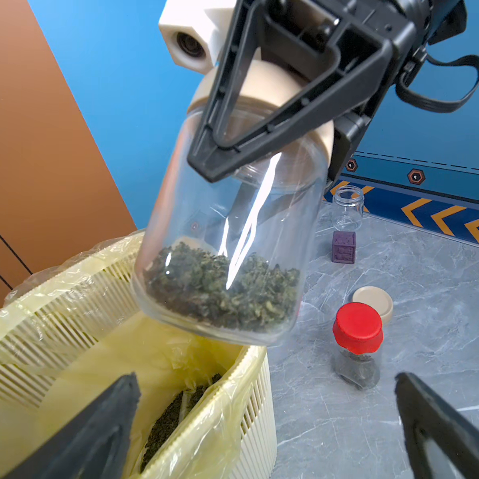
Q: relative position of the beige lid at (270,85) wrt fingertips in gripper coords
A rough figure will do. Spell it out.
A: right zero centimetres, up nine centimetres, forward six centimetres
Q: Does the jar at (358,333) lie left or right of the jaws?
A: right
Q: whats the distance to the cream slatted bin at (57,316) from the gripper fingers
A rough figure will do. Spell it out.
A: thirty-two centimetres
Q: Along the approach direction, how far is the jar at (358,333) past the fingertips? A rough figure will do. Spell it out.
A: twenty-two centimetres
